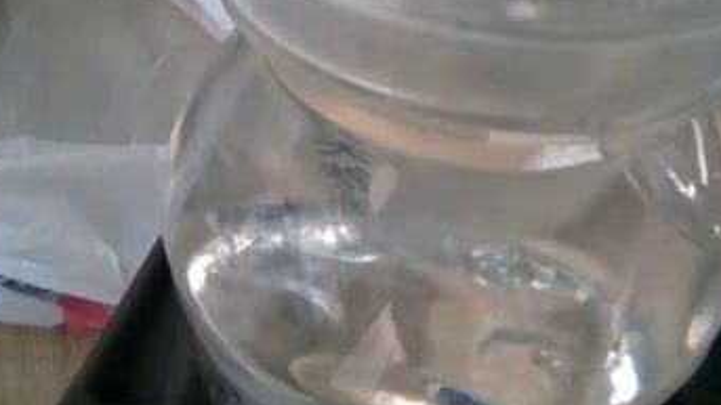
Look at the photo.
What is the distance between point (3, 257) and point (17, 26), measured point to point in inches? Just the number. 5.2
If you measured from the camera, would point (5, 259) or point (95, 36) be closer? point (5, 259)
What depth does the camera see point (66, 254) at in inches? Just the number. 9.6
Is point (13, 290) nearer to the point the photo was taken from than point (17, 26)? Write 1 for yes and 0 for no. 1
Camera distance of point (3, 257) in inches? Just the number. 9.0
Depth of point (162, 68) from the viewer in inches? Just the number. 13.6
